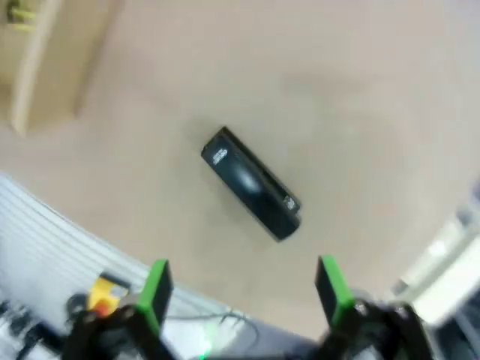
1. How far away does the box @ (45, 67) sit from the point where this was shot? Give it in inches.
Its depth is about 7.0 in.
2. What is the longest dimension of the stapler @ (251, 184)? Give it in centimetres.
It's 11.5 cm long.
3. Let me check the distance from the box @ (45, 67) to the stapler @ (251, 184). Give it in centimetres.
Straight line: 21.5 cm.
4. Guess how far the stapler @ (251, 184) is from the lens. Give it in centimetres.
24.2 cm, roughly.
